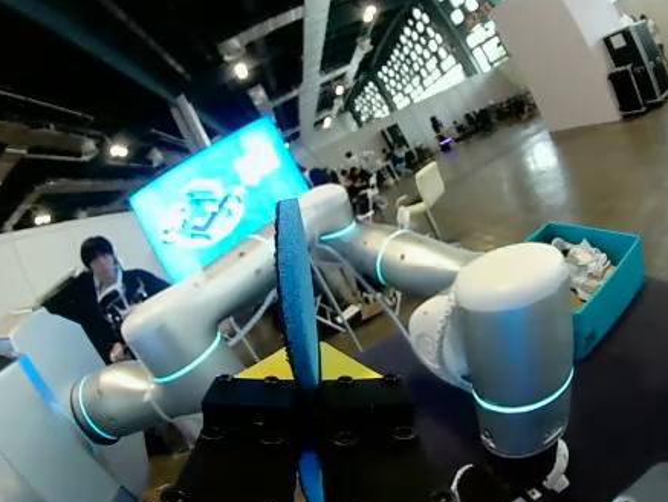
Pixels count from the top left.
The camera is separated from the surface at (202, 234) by 1.8 meters.
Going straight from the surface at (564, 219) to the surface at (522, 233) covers 0.5 meters.
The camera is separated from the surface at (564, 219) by 2.5 meters.
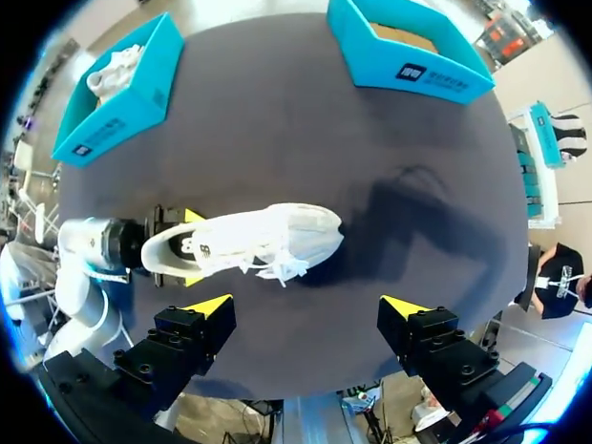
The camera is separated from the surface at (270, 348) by 0.3 meters.
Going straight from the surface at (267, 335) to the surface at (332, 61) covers 0.6 meters.
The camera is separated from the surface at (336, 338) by 0.3 meters.
